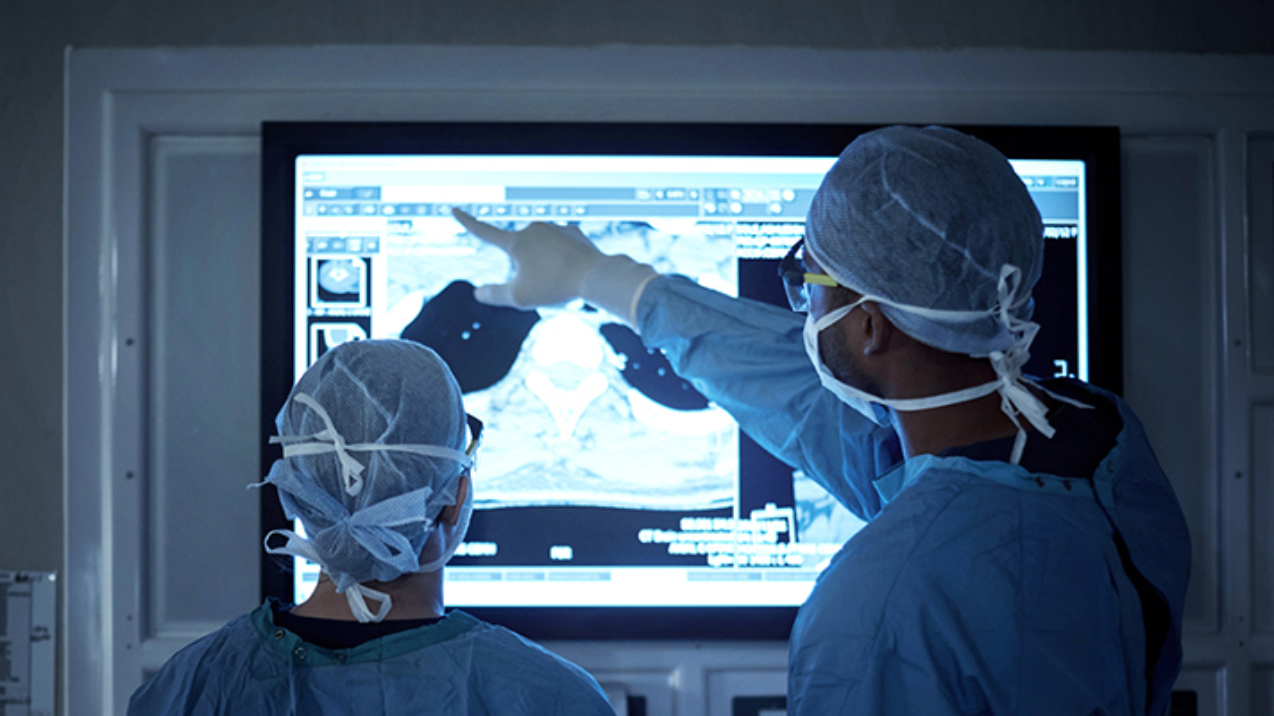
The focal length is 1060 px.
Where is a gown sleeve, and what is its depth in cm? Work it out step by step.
Pixel: (768, 385)
Edges: (650, 283), (879, 498)
Apparent size = √((879 − 650)² + (498 − 283)²) = 314 px
True size ≈ 34.5 cm
Depth = focal length × true size / apparent size = 1060 × 34.5 / 314 = 116.5 cm
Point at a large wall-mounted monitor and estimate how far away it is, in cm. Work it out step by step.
Pixel: (577, 376)
Edges: (262, 340), (1121, 369)
Apparent size = √((1121 − 262)² + (369 − 340)²) = 859 px
True size ≈ 111.9 cm
Depth = focal length × true size / apparent size = 1060 × 111.9 / 859 = 138.1 cm
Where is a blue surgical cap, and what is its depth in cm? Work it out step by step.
Pixel: (371, 457)
Edges: (342, 591), (392, 340)
Apparent size = √((392 − 342)² + (591 − 340)²) = 256 px
True size ≈ 22.9 cm
Depth = focal length × true size / apparent size = 1060 × 22.9 / 256 = 94.8 cm
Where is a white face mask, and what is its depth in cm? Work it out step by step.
Pixel: (866, 398)
Edges: (806, 348), (988, 394)
Apparent size = √((988 − 806)² + (394 − 348)²) = 188 px
True size ≈ 17.6 cm
Depth = focal length × true size / apparent size = 1060 × 17.6 / 188 = 99.2 cm
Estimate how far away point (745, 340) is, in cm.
115.6
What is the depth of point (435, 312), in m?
1.373
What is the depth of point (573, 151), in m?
1.366
